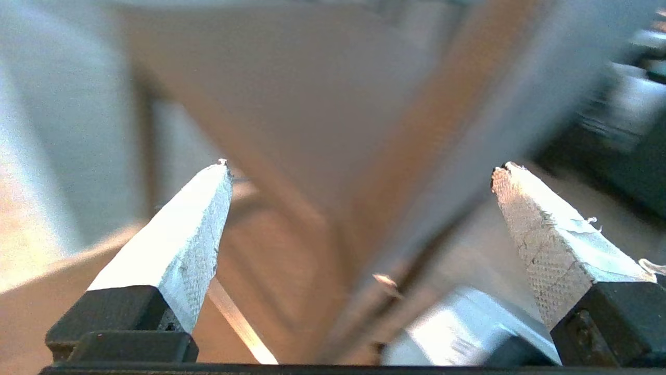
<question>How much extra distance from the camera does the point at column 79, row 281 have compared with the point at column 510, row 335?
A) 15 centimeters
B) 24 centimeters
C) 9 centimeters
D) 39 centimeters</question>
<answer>C) 9 centimeters</answer>
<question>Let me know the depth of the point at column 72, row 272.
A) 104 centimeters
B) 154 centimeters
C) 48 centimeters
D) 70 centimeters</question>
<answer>D) 70 centimeters</answer>
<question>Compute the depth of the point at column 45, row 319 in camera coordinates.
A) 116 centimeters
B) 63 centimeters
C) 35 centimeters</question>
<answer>B) 63 centimeters</answer>
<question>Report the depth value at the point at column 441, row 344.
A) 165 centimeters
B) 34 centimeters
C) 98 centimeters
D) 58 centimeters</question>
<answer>D) 58 centimeters</answer>
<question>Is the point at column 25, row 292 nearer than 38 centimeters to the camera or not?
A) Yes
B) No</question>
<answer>B) No</answer>
